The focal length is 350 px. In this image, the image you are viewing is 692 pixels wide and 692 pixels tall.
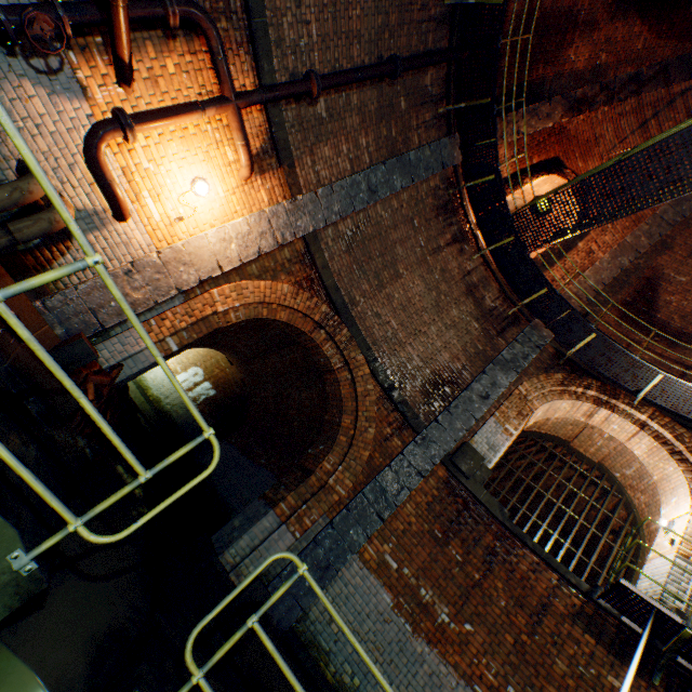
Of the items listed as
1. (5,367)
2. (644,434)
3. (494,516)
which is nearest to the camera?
(5,367)

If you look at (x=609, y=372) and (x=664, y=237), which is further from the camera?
(x=664, y=237)

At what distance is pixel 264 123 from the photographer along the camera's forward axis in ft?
18.8

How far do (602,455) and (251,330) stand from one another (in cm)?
1121

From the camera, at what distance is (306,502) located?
632cm

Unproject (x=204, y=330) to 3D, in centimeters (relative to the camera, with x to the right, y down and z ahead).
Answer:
(-244, -27, 599)

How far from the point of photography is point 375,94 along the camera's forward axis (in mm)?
6949

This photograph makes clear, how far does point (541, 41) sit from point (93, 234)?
11389 millimetres

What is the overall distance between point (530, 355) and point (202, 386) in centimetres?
1709

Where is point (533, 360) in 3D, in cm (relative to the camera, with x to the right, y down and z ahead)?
(502, 39, 926)

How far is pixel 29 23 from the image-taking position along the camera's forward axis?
3352 mm

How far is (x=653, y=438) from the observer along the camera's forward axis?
318 inches

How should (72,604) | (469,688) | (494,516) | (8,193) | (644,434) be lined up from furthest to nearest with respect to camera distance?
1. (644,434)
2. (494,516)
3. (469,688)
4. (8,193)
5. (72,604)

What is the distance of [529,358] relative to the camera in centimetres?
902

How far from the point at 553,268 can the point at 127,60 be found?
11.1 metres

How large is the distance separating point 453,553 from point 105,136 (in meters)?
8.39

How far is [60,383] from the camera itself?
4340 mm

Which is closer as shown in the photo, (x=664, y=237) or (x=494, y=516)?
(x=494, y=516)

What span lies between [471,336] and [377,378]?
10.3 ft

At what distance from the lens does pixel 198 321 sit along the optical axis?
233 inches

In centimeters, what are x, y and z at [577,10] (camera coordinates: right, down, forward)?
(586, -848, 874)

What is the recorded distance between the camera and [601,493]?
10719 mm

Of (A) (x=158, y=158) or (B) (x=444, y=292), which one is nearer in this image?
(A) (x=158, y=158)
